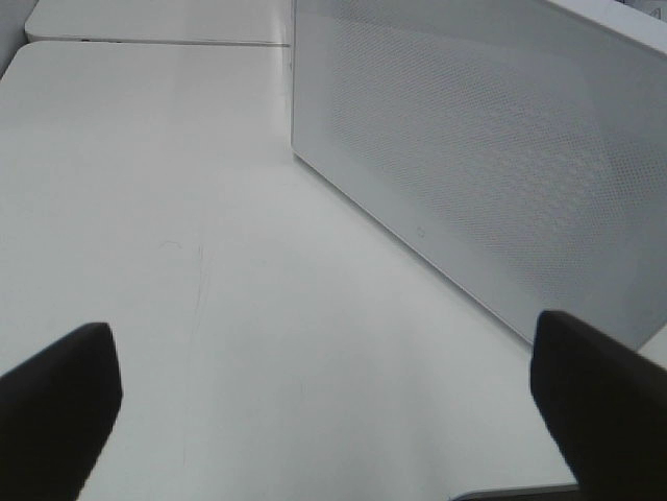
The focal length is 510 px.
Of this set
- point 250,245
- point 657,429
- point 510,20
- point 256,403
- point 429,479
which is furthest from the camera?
point 250,245

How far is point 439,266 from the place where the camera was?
450 millimetres

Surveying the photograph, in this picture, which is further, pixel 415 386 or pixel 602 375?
pixel 415 386

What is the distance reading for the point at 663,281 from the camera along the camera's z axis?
29.2cm

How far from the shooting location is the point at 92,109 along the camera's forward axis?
23.10 inches

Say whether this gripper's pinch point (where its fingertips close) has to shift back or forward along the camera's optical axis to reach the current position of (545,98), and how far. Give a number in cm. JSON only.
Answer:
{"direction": "forward", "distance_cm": 17.4}

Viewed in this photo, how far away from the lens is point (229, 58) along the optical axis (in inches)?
26.37

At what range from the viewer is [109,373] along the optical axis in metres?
0.116

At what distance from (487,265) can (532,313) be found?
47 millimetres

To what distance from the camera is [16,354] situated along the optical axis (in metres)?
0.384

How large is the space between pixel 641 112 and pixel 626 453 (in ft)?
0.721

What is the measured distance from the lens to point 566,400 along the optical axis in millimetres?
108

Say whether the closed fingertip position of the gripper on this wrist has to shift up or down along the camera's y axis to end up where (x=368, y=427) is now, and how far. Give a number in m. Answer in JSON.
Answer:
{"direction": "down", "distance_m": 0.107}

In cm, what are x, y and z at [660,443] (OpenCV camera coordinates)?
(5.1, 3.3, 8.1)

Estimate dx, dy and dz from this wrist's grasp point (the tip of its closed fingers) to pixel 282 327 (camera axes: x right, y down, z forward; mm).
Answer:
(-39, 47, 289)

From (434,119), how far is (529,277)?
0.132m

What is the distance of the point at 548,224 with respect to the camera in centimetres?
33.5

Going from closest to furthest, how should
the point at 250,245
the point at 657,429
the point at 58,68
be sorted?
the point at 657,429 → the point at 250,245 → the point at 58,68

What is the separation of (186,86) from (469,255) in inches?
15.98

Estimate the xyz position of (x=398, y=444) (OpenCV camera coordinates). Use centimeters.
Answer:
(4.6, 14.7, 35.3)

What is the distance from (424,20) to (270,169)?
0.805ft

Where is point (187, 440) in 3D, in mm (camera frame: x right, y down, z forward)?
(-97, 143, 348)

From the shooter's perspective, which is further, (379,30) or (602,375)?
(379,30)

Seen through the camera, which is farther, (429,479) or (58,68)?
(58,68)

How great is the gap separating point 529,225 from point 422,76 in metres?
0.126

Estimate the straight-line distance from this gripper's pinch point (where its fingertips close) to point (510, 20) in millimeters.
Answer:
245

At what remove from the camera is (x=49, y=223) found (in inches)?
18.52
